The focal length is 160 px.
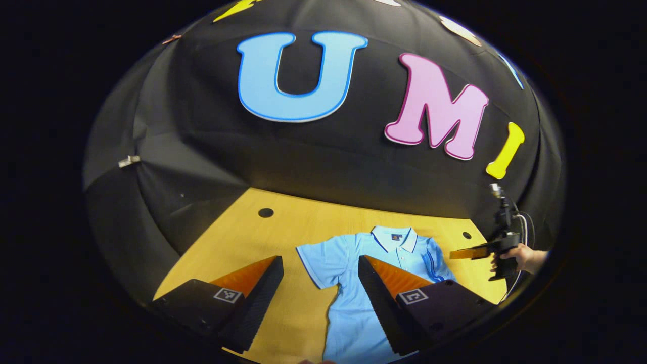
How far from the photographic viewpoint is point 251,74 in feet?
0.97

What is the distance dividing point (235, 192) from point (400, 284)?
26.87 inches

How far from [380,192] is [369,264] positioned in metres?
0.44

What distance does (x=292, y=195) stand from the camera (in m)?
0.64

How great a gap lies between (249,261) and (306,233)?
7.82 inches

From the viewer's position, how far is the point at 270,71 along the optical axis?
292 mm

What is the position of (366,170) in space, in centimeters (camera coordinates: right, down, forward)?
(12.9, -5.1, 47.4)

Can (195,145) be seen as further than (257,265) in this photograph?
Yes

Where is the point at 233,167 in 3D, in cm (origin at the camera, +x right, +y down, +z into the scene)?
(-33.6, -7.4, 53.4)

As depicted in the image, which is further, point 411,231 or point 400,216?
point 400,216

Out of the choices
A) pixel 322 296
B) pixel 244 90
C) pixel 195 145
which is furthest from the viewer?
pixel 195 145

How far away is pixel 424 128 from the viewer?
351mm

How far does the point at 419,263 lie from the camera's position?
364 mm

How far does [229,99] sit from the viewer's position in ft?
1.14

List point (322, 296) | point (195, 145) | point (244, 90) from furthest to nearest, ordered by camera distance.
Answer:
1. point (195, 145)
2. point (244, 90)
3. point (322, 296)

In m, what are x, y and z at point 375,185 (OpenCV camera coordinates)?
(0.170, 0.001, 0.512)

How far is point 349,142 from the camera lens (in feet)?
1.38

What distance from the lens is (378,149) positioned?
0.42 metres

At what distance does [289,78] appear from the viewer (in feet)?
1.02

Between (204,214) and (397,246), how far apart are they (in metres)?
0.74

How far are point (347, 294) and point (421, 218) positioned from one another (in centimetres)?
48.8

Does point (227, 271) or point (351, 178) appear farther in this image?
point (351, 178)

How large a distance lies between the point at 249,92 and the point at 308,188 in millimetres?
405
